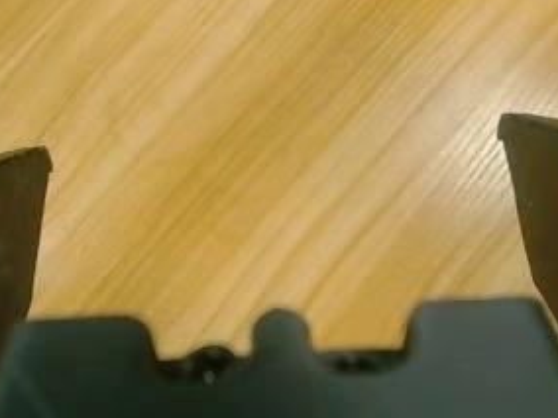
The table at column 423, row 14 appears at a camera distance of 30.2 cm.
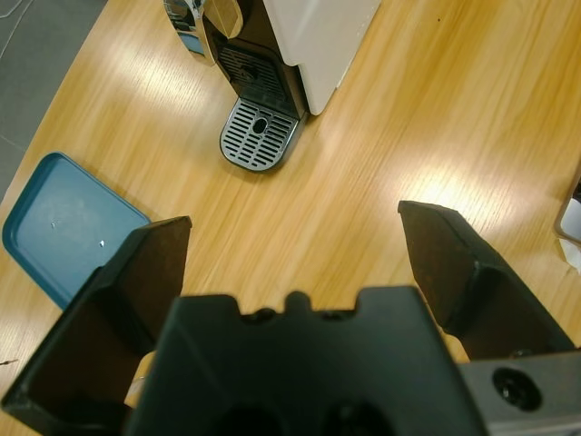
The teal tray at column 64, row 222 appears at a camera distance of 38.3 cm.
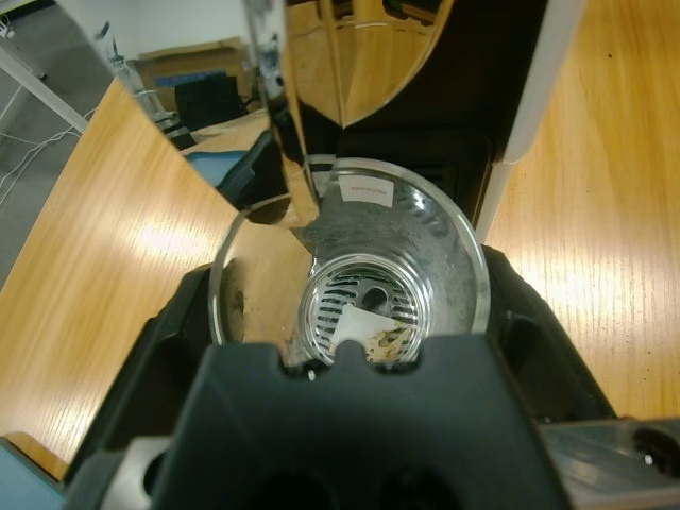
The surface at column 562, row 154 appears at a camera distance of 20.1 cm.
